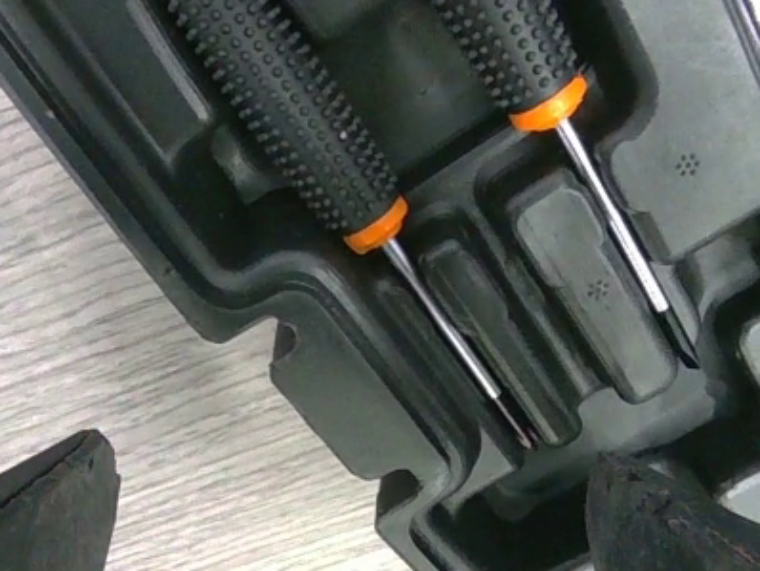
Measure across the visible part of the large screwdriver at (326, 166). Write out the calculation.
True span ≈ 1.2 cm
Edge pixels: (295, 188), (369, 138)
Span in the image = √((369 − 295)² + (188 − 138)²) = 89 px
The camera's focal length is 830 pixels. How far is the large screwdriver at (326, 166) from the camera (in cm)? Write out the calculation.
Depth = focal length × true span ÷ span in the image = 830 × 1.2 ÷ 89 = 11.2 cm
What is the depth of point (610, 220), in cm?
12.1
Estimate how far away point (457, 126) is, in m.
0.118
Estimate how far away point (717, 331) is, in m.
0.144
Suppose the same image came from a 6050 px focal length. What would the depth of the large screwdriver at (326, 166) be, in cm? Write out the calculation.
Depth = focal length × true span ÷ span in the image = 6050 × 1.2 ÷ 89 = 81.6 cm
